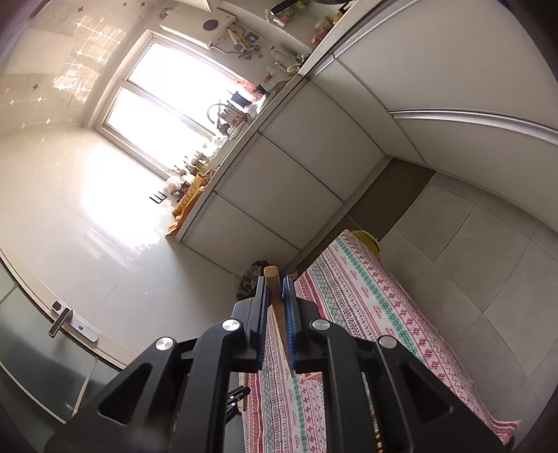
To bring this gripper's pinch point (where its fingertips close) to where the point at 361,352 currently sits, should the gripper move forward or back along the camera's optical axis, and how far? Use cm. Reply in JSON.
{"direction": "back", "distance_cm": 6.0}

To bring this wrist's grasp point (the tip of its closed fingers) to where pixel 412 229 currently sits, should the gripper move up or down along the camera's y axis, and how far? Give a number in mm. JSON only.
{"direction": "up", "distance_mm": 41}

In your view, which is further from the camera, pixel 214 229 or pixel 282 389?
pixel 214 229

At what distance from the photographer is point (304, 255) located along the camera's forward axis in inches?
53.00

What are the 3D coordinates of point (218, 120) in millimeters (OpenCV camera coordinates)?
(-445, -854, 1471)

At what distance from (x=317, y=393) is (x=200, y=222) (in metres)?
1.046

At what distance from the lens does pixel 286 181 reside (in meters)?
1.128

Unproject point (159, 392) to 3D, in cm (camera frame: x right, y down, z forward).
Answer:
(-3.5, 4.9, 4.4)

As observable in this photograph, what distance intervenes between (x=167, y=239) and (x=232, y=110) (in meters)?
1.002

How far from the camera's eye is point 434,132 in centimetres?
51.2

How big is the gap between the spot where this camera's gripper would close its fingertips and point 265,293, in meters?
0.023

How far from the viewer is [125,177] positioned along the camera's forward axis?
4.169ft

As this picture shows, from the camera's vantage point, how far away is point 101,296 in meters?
0.584

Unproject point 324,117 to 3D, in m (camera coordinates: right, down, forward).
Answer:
(0.257, -0.587, 0.992)

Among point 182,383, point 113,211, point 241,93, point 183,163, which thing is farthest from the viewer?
point 183,163

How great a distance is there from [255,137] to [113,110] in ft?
5.286

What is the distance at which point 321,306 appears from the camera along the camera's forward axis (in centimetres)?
57.4

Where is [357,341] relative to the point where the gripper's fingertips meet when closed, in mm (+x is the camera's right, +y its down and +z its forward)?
(32, 8, -55)

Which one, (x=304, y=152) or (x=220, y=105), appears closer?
(x=304, y=152)

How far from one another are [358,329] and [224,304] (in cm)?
81.3

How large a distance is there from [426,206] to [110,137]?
2.419 metres

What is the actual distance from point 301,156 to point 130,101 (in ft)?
5.455

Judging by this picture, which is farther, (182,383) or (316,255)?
(316,255)

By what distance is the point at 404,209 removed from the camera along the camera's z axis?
88.4 centimetres

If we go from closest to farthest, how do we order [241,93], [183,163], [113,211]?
[113,211], [241,93], [183,163]

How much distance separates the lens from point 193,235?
121.3cm

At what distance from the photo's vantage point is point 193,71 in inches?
51.64
